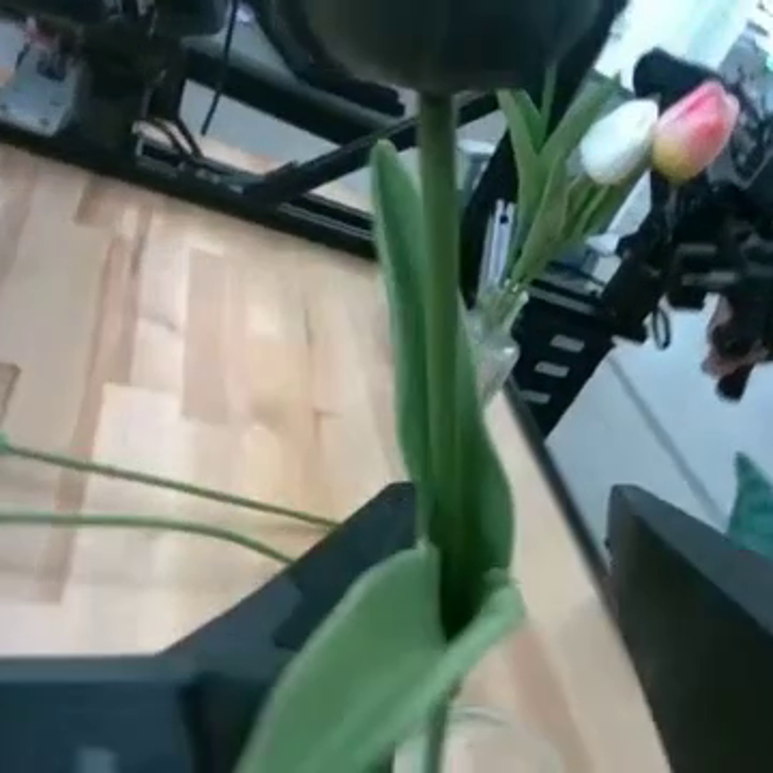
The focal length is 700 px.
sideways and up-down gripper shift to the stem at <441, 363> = left by 0.012 m, up by 0.027 m
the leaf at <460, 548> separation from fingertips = 0.015 m
